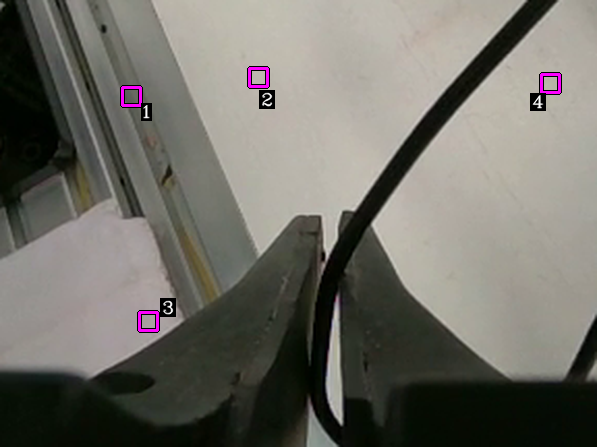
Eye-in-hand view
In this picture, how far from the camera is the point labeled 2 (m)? 0.333
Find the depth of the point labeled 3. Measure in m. 0.317
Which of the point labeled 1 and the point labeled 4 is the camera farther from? point labeled 1
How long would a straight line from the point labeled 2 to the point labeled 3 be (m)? 0.106
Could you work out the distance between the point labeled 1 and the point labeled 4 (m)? 0.181
